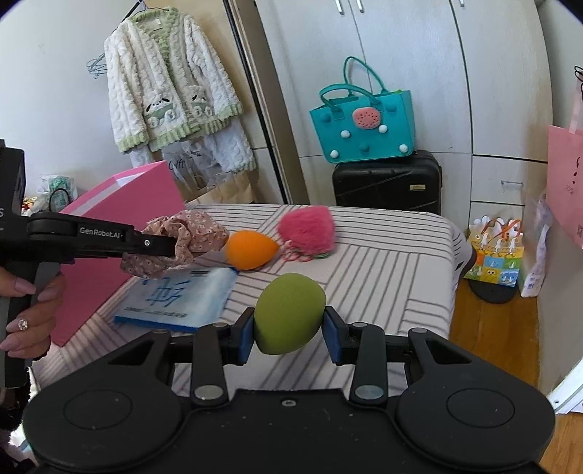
From the viewpoint of this photo, the spot at pixel <387, 233> is twenty-seven centimetres away.
From the viewpoint of this photo, the spot at pixel <176, 257> is twenty-four centimetres away.
From the viewpoint of this photo, the spot at pixel <320, 321> is fourteen centimetres away.
From the viewpoint of this photo, the spot at pixel <293, 233> is twenty-seven centimetres away.
From the viewpoint of this photo, the spot at pixel <458, 257> is thirty-two centimetres away.
From the viewpoint of this photo, the spot at pixel <432, 247> is twenty-four centimetres away.
